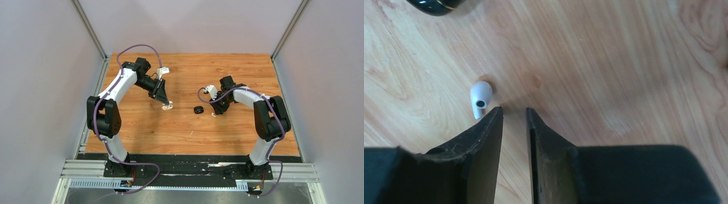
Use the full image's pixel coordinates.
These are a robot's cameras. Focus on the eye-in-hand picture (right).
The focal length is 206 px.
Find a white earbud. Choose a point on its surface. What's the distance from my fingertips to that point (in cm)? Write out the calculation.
Where the fingertips would meet: pixel (514, 113), depth ≈ 14.9 cm
White earbud: pixel (480, 98), depth ≈ 13.6 cm
Ahead = object depth - fingertip depth = 13.6 - 14.9 = -1.3 cm
Right of the fingertips ≈ -2.2 cm
Down from the fingertips ≈ -1.1 cm
Distance = √(ahead² + right² + down²) = √((-1.3)² + (-2.2)² + (-1.1)²) = 2.8 cm
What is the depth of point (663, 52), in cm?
12.4
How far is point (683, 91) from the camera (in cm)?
13.3
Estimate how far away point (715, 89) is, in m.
0.130
